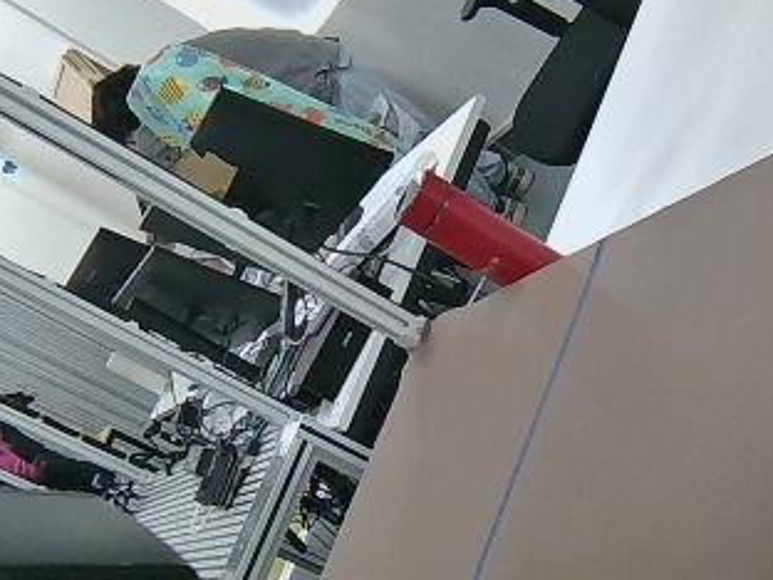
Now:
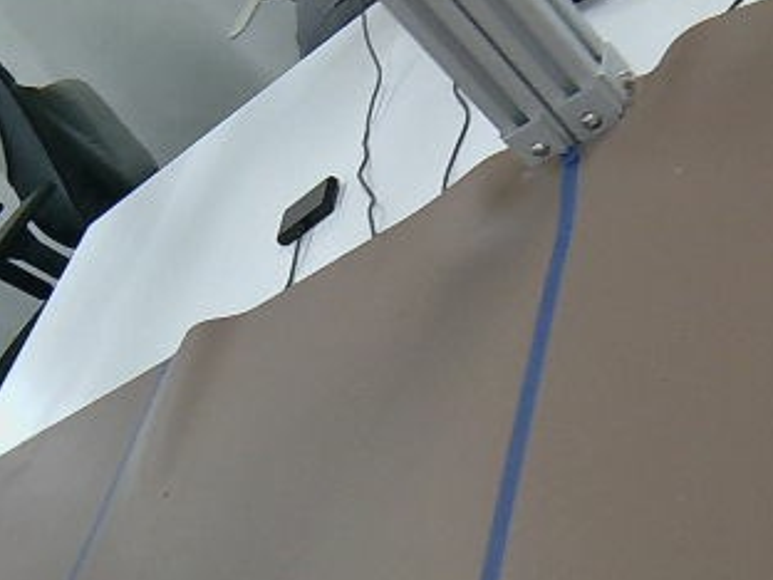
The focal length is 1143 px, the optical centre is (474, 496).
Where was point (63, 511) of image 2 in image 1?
out of view
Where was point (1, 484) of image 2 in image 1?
[702, 228]
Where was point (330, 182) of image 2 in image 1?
out of view
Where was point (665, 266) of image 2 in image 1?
out of view
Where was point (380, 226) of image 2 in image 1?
out of view
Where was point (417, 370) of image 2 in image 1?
out of view
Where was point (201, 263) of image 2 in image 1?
out of view
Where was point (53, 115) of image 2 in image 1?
out of view
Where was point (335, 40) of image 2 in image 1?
out of view
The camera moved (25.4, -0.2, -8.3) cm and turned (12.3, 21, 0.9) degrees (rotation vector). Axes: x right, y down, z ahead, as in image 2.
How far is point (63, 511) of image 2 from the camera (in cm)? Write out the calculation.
Same point in image 1: out of view, so can't triangulate
Depth by eye ≈ 83.7 cm
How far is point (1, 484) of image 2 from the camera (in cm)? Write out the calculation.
Same point in image 1: (702, 228)
Lens distortion: small
With the camera's turn undone = (702, 228) rotated by (-12.3, -21, -0.9) degrees = (274, 481)
Shift in x = 274 - 1 = 273 px
Pixels from centre = 274 - 474 = -200 px
Depth = (focal length × move right - pixels from centre × move ahead) / shift = (1143 × 25.4 - (-200) × (-8.3)) / 273 = (29032.2 - 1660) / 273 = 27372.2 / 273 = 100.3 cm
